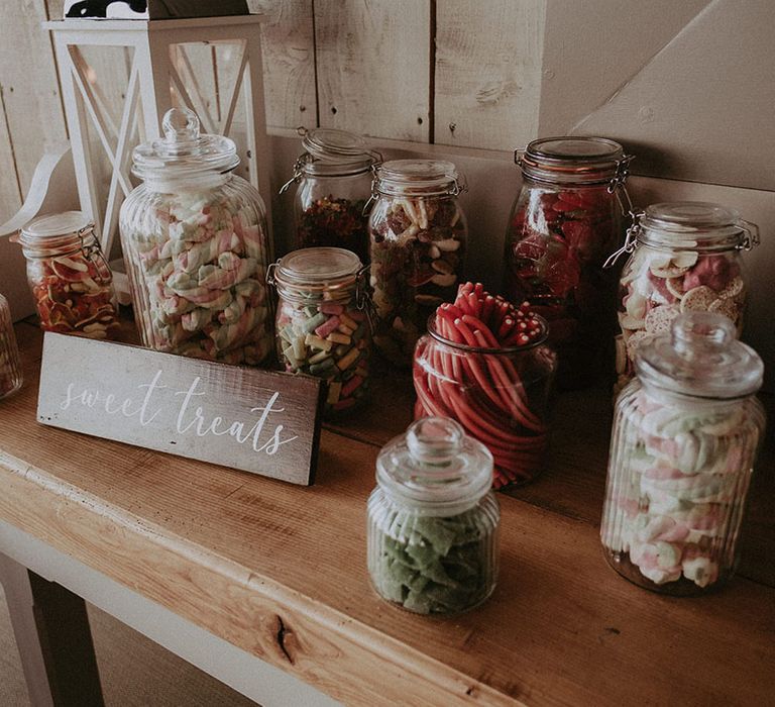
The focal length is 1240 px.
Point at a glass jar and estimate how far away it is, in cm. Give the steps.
Location: (683, 458)
Endpoints: (659, 591), (707, 312)
Size in the image = √((707 − 659)² + (591 − 312)²) = 283 px
Real size ≈ 19.0 cm
Depth = focal length × real size ÷ size in the image = 1240 × 19.0 ÷ 283 = 83.3 cm
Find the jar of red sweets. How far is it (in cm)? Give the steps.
Location: (568, 246)
Endpoints: (566, 137), (572, 386)
Size in the image = √((572 − 566)² + (386 − 137)²) = 249 px
Real size ≈ 21.2 cm
Depth = focal length × real size ÷ size in the image = 1240 × 21.2 ÷ 249 = 105.6 cm
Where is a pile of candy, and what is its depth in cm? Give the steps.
Location: (488, 378)
Endpoints: (458, 291), (525, 481)
Size in the image = √((525 − 458)² + (481 − 291)²) = 201 px
Real size ≈ 15.4 cm
Depth = focal length × real size ÷ size in the image = 1240 × 15.4 ÷ 201 = 95.0 cm
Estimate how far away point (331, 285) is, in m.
1.023
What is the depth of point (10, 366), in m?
1.116
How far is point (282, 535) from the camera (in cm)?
92.3
